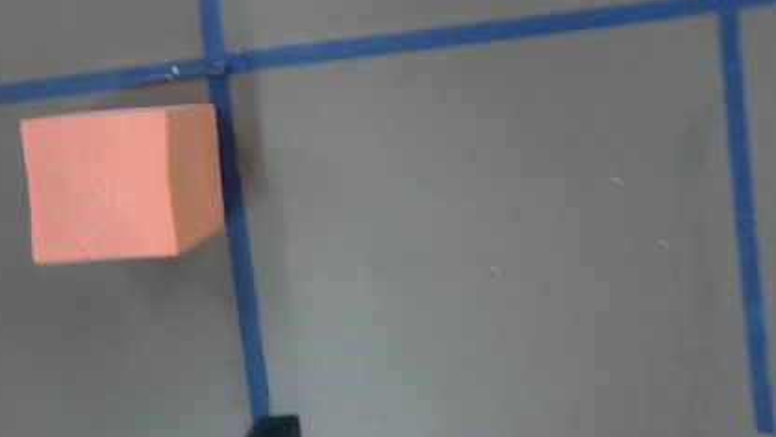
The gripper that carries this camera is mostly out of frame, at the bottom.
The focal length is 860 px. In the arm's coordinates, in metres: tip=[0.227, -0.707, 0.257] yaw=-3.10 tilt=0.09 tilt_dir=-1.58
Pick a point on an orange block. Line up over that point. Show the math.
Orange block: at (123, 178)
Spot straight below the gripper: (522, 236)
Error right in the image ≈ -0.163 m
Error up in the image ≈ 0.037 m
Image right, in the arm's axes = (cos(yaw), sin(yaw)) = (cos(-3.10), sin(-3.10)) = (-0.999, -0.042)
Image up, in the arm's axes = (-sin(yaw), cos(yaw)) = (0.042, -0.999)
Move = error right · image right + error up · image up = -0.163 · (-0.999, -0.042) + 0.037 · (0.042, -0.999) = (0.164, -0.030) m
Target = tip + move = (0.227, -0.707) + (0.164, -0.030) = (0.391, -0.737) m
Distance to move = √(0.164² + (-0.030)²) = 0.167 m
Lined up before the move (within 0.02 m)? 0.167 ≥ 0.02, so no
